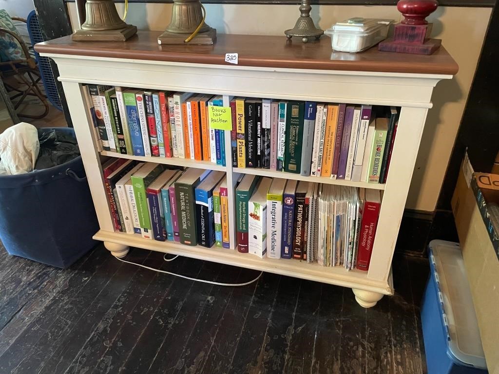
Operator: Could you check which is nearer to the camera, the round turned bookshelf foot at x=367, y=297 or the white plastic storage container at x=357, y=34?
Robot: white plastic storage container
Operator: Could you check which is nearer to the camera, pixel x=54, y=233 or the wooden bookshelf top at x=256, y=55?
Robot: wooden bookshelf top at x=256, y=55
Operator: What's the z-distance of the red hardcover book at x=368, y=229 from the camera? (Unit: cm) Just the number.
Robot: 192.6
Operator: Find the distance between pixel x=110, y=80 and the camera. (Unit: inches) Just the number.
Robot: 74.7
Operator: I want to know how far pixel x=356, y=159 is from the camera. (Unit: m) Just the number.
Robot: 1.816
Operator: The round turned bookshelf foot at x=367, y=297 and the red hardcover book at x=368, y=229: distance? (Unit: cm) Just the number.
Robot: 26.8
